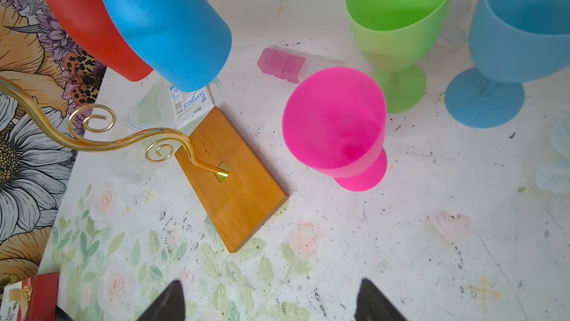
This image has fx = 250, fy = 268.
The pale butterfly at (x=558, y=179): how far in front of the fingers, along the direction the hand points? It's 0.154 m.
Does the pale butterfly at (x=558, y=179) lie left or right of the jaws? Right, judging by the image.
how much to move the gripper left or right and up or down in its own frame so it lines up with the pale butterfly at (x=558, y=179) It's 0.295 m to the right and 0.049 m down.
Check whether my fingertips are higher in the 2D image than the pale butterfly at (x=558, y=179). No.
